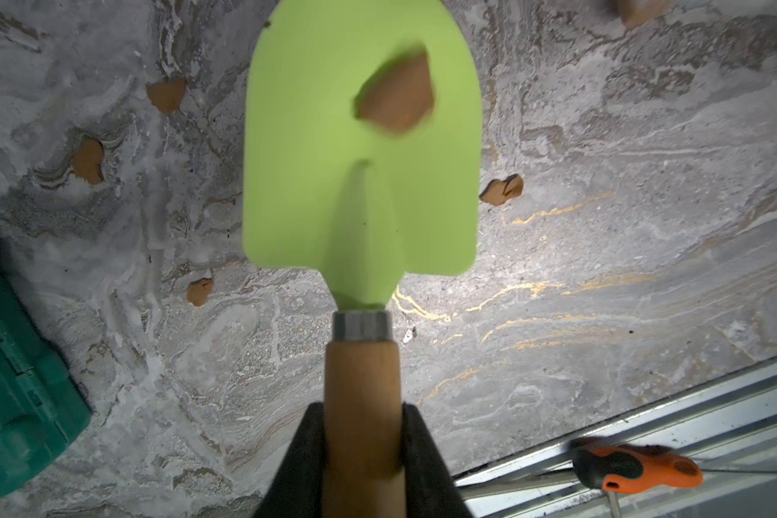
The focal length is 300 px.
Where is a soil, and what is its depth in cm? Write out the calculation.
Location: (396, 95)
Edge pixels: (368, 122), (429, 70)
Size in pixels = sqrt((429 - 368)^2 + (122 - 70)^2) = 80 px
Real size ≈ 2.4 cm
Depth = focal length * real size / size in pixels = 300 * 2.4 / 80 = 9.0 cm
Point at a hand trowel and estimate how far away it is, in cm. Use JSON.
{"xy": [358, 185], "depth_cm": 9.2}
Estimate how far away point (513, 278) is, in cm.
20.8
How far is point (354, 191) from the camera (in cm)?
9.2
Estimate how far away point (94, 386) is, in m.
0.24
